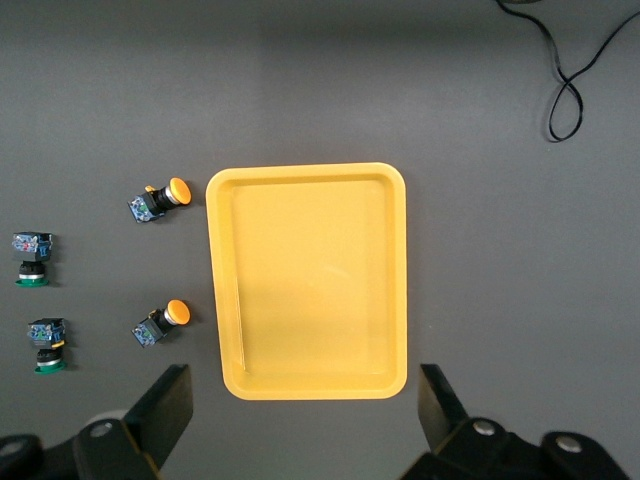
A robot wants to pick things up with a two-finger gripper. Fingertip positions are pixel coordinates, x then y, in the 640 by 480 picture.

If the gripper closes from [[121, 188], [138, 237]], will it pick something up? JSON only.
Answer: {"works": false, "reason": "misses"}

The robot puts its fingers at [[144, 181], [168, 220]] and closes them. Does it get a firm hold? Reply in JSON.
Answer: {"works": true}

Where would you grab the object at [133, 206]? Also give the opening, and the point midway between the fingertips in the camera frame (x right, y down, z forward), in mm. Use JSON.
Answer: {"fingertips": [[137, 188], [190, 212]], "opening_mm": 82, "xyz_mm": [-221, -57, 540]}

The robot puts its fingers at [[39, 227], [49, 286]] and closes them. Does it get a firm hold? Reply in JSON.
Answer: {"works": true}

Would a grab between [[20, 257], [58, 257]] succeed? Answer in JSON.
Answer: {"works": true}

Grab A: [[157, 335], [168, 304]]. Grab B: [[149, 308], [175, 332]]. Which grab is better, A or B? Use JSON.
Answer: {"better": "B", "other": "too_narrow"}

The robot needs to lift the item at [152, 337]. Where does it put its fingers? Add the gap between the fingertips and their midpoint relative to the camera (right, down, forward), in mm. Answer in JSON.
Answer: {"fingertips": [[152, 303], [175, 336]], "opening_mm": 59, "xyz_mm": [-234, 116, 570]}

